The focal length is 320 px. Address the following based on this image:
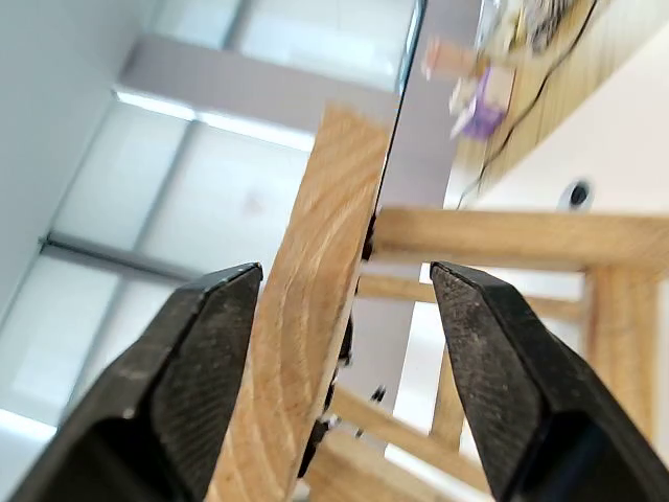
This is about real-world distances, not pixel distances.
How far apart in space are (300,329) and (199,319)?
50mm

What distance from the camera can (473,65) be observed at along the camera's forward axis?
89.3 cm

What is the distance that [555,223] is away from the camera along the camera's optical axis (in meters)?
0.132

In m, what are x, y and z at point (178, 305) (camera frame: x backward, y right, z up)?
(-0.066, -0.034, -0.009)

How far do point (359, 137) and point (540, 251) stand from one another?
0.089 metres

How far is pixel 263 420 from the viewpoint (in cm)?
10.3

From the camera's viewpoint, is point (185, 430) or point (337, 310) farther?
point (337, 310)

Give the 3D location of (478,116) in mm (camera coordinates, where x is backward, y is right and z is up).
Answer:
(-695, 299, 315)

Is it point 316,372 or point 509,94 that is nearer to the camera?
point 316,372

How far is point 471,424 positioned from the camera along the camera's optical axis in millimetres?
77

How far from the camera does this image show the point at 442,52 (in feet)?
2.928

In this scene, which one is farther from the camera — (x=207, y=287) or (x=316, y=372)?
(x=316, y=372)

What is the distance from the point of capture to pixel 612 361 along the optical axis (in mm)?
126

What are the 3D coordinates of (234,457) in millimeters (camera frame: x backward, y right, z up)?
(-101, -34, -63)

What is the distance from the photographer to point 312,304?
11.3 cm

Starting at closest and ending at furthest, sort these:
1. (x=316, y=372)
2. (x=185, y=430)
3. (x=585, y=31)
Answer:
(x=185, y=430), (x=316, y=372), (x=585, y=31)

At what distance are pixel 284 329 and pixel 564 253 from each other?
0.382 ft

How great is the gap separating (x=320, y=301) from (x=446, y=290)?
0.145ft

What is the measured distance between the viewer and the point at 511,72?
67.2 centimetres

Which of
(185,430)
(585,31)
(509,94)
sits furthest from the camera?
(509,94)

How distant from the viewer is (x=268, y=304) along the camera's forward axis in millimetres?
113

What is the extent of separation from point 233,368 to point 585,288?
0.477 feet

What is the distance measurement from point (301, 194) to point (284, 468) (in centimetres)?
9.5
